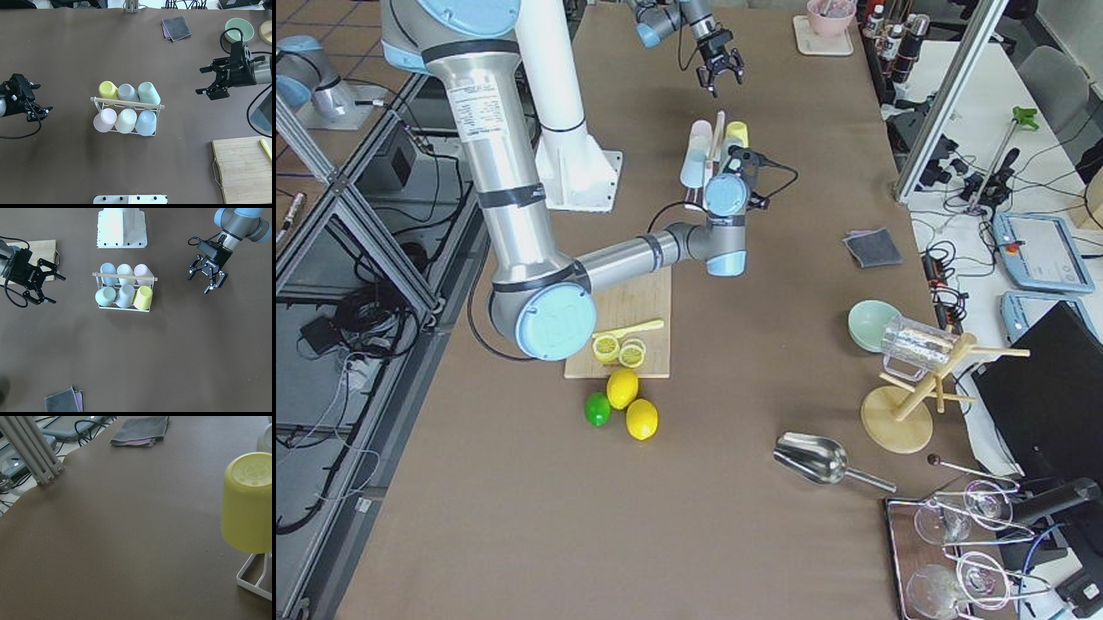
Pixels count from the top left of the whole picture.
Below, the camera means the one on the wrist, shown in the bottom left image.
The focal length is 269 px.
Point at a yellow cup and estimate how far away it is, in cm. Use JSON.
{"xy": [256, 502], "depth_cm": 22.0}
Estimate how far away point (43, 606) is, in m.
0.394
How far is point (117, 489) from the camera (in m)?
0.537
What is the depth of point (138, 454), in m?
0.606
